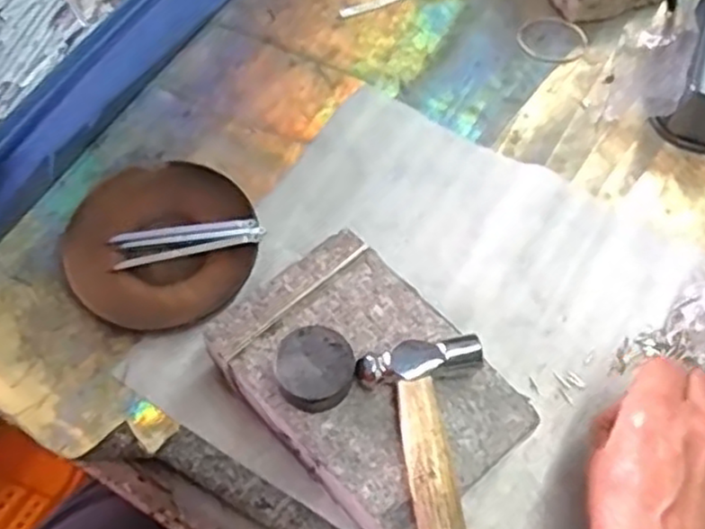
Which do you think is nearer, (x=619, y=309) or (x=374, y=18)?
(x=619, y=309)

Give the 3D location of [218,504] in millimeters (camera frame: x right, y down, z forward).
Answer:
(-73, 131, 394)

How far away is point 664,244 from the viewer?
472 mm

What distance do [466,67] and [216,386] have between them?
0.292 meters

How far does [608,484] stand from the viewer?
340 mm

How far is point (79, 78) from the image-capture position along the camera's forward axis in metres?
0.439

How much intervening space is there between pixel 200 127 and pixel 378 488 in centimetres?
29.1

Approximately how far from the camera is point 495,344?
43.8 cm

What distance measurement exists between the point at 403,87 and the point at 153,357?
258 millimetres

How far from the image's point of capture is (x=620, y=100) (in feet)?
1.694

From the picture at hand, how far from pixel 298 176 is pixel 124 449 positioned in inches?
8.04

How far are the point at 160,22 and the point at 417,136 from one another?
189 millimetres

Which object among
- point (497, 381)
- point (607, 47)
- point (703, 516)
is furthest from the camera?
point (607, 47)

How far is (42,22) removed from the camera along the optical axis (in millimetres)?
528

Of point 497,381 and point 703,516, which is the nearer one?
point 703,516

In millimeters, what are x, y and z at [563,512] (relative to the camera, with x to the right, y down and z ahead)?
(116, 137, 394)

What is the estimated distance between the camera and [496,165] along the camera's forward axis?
19.49 inches

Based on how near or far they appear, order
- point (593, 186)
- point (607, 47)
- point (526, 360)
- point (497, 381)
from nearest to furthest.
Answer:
point (497, 381)
point (526, 360)
point (593, 186)
point (607, 47)

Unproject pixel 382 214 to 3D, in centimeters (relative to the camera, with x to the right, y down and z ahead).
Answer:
(2.0, -3.3, 47.5)

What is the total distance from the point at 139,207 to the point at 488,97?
0.834 feet

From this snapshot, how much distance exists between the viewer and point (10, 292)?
447 mm

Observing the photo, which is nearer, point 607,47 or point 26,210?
point 26,210

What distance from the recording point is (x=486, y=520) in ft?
1.284
